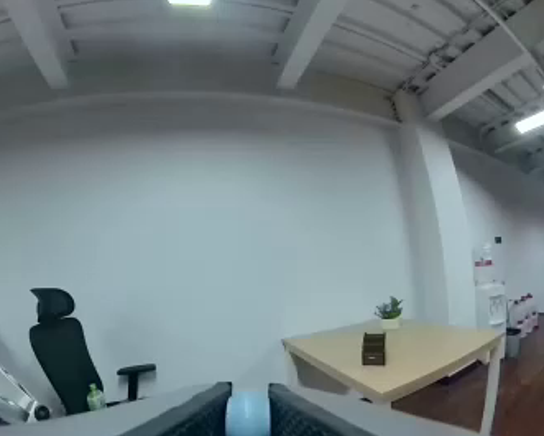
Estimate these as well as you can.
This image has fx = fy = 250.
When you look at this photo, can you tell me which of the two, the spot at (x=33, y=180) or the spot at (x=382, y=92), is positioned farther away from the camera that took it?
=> The spot at (x=382, y=92)
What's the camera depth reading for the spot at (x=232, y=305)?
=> 1.52 m
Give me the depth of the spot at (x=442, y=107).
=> 2.15 m
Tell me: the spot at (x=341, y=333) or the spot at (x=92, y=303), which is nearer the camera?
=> The spot at (x=92, y=303)
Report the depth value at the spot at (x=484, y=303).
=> 2.00 m
